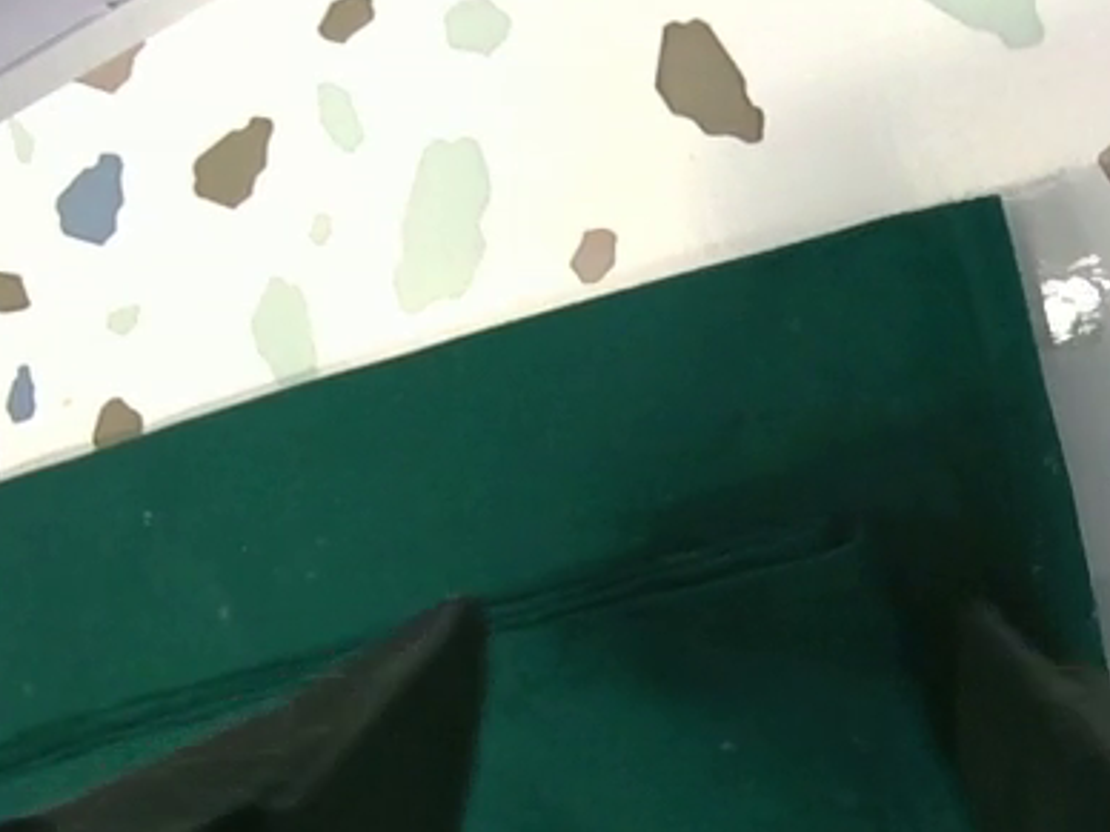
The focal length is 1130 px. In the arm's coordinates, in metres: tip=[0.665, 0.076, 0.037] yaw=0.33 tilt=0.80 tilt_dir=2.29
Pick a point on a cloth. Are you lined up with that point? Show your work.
Cloth: at (647, 730)
Spot straight below the gripper: (747, 602)
Error right in the picture: about -0.016 m
Error up in the picture: about -0.022 m
Picture right, in the arm's axes = (cos(yaw), sin(yaw)) = (cos(0.33), sin(0.33)) = (0.946, 0.324)
Picture up, in the arm's axes = (-sin(yaw), cos(yaw)) = (-0.324, 0.946)
Move = error right * picture right + error up * picture up = -0.016 * (0.946, 0.324) + (-0.022) * (-0.324, 0.946) = (-0.008, -0.026) m
Goal = tip + move = (0.665, 0.076) + (-0.008, -0.026) = (0.657, 0.050) m
Distance to move = sqrt((-0.008)^2 + (-0.026)^2) = 0.027 m
Lined up (within 0.02 m)? 0.027 >= 0.02, so no
